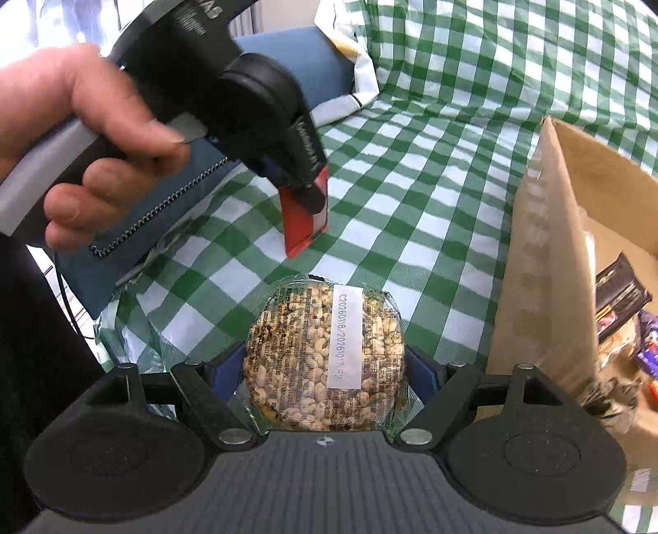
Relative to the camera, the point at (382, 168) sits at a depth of 38.2 centimetres.
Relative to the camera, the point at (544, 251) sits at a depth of 16.7 centimetres.
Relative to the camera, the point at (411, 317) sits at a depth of 24.0 centimetres.
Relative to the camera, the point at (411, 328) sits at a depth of 23.3 centimetres.
